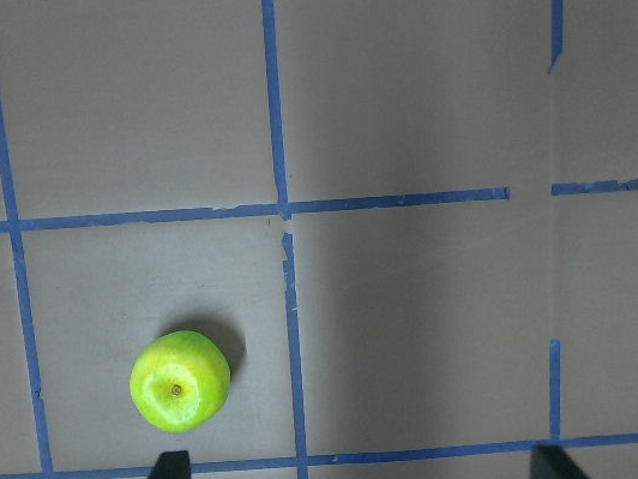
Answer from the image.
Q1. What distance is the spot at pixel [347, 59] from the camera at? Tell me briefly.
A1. The camera is separated from the spot at pixel [347, 59] by 477 mm.

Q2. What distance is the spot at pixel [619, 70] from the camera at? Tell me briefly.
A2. The camera is separated from the spot at pixel [619, 70] by 481 mm.

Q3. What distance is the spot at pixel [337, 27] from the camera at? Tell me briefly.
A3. The camera is separated from the spot at pixel [337, 27] by 474 mm.

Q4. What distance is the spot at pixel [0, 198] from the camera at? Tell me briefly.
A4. The camera is separated from the spot at pixel [0, 198] by 484 mm.

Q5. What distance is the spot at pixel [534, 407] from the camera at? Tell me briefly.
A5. The camera is separated from the spot at pixel [534, 407] by 514 mm.

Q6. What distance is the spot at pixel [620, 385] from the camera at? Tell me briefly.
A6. The camera is separated from the spot at pixel [620, 385] by 513 mm.

